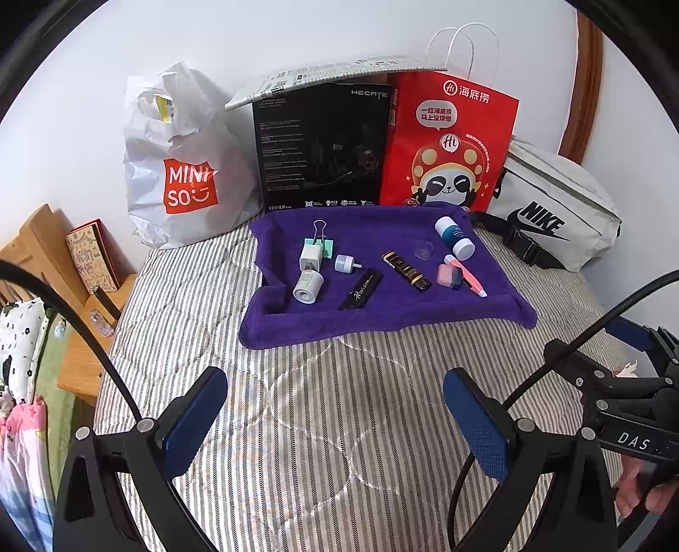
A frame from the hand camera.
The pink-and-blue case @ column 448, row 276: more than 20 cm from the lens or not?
yes
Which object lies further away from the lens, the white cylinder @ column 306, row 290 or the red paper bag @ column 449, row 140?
Probably the red paper bag.
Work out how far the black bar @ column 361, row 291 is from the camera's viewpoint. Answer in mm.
Looks like 318 mm.
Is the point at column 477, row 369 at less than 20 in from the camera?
yes
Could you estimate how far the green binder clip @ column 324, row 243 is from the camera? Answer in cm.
Depth: 36.5 cm.
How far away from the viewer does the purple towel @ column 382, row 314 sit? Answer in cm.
Around 27.3 cm.
